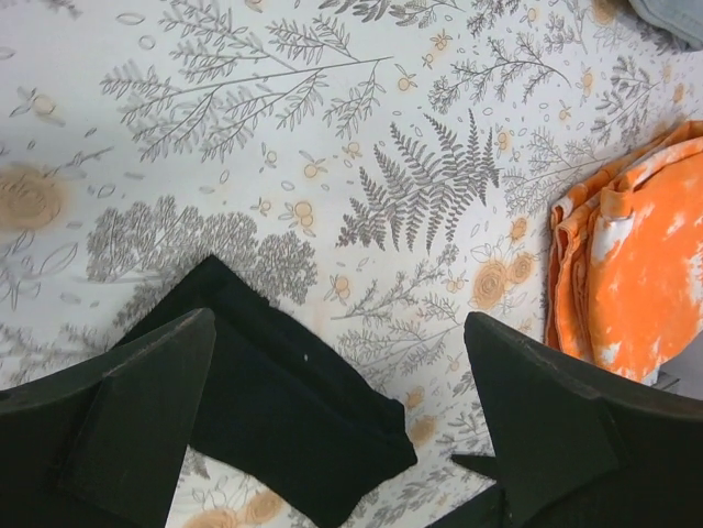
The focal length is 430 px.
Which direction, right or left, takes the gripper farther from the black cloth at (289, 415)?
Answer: right
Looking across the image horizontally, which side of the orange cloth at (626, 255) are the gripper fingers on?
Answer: left
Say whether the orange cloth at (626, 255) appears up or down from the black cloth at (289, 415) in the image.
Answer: up
